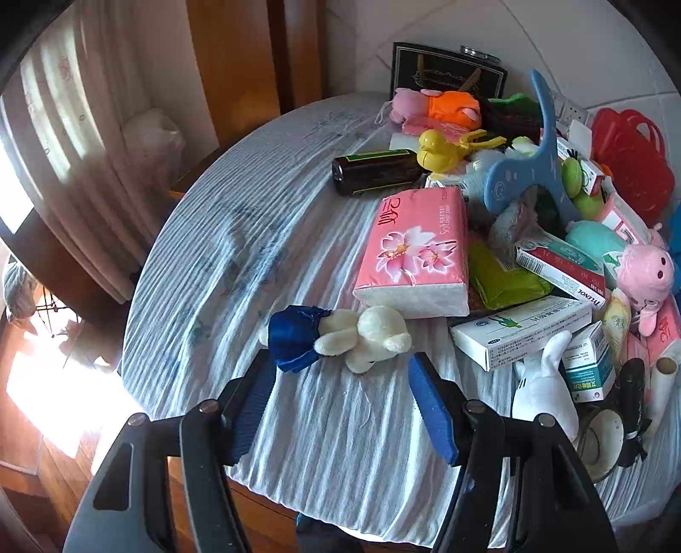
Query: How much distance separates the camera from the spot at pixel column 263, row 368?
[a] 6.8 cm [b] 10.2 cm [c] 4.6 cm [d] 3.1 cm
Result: [b] 10.2 cm
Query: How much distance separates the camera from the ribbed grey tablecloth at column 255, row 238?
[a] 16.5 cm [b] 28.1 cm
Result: [b] 28.1 cm
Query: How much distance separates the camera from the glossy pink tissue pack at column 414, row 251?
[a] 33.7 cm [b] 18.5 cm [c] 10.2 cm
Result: [b] 18.5 cm
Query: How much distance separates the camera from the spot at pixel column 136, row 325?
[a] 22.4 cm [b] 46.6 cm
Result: [a] 22.4 cm
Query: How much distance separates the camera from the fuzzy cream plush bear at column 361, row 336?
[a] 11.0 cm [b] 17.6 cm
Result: [b] 17.6 cm
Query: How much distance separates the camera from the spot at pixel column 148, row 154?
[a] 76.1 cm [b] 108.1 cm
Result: [a] 76.1 cm
